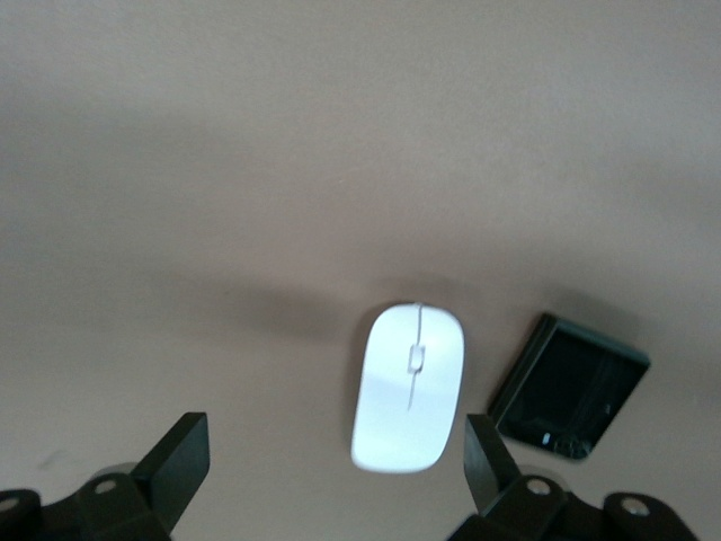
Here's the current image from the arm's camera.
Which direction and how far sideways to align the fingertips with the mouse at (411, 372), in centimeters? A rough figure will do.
right 4 cm

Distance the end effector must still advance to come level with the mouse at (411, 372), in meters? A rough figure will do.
0.08 m

